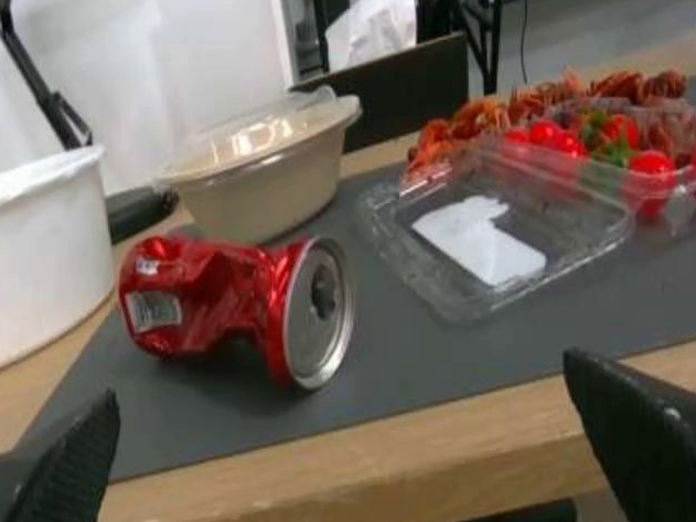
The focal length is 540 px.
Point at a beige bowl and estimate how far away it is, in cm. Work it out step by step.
Location: (258, 173)
Edges: (187, 209), (343, 135)
Apparent size = sqrt((343 - 187)^2 + (209 - 135)^2) = 173 px
Physical size: about 13.8 cm
Distance from the camera = focal length * physical size / apparent size = 540 * 13.8 / 173 = 43.1 cm
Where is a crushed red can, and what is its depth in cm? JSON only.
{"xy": [192, 295], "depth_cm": 27.1}
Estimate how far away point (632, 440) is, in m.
0.094
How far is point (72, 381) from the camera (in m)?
0.332
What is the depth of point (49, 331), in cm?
39.7
